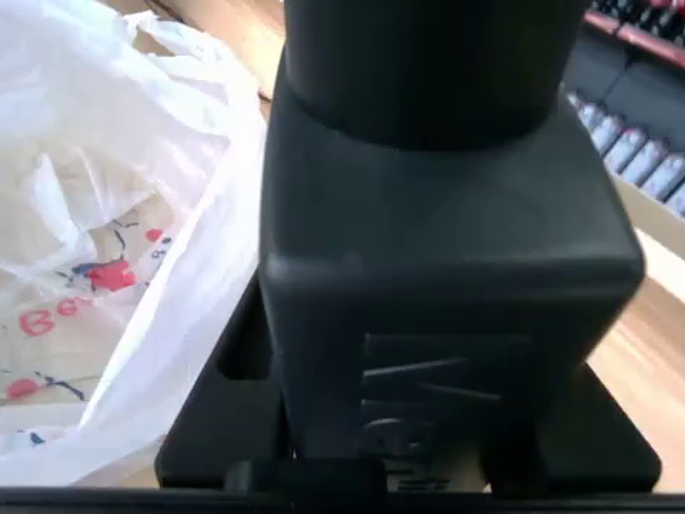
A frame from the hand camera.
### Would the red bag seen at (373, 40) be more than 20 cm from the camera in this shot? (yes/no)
not in frame

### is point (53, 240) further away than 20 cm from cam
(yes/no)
yes

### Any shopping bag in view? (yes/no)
yes

